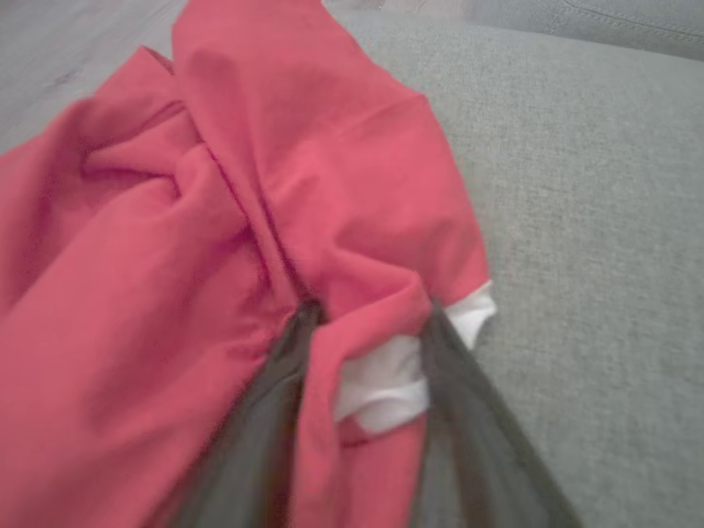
[request] Along the viewing direction, how far away is the spot at (x=587, y=432)?
[reply] 79 mm
[request] how far is it the spot at (x=587, y=432) to the spot at (x=654, y=180)
[reply] 96 mm
[request] Tell me how far into the scene the spot at (x=594, y=215) sits, measured from the camera.
[reply] 114 mm
